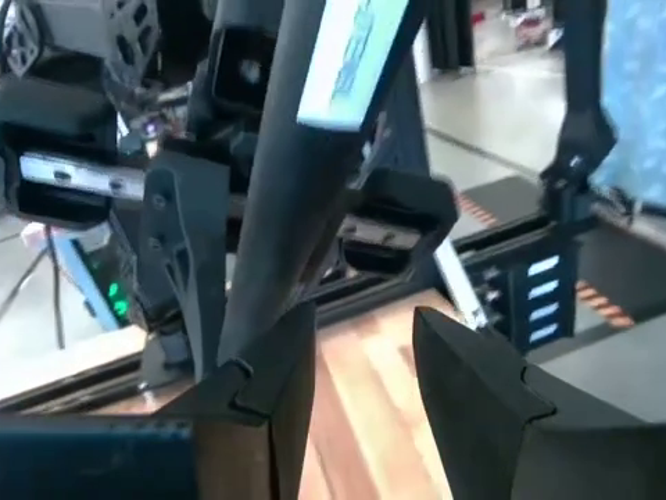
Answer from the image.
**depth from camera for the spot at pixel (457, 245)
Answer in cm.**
About 74.8cm.

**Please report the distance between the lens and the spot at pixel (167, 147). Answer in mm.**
172mm from the camera.

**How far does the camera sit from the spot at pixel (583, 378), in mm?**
Estimated at 1581mm.

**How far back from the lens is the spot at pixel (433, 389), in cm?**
9.1cm or so.

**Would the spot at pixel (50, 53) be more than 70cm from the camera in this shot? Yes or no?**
no

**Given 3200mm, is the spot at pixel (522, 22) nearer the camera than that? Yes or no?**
no

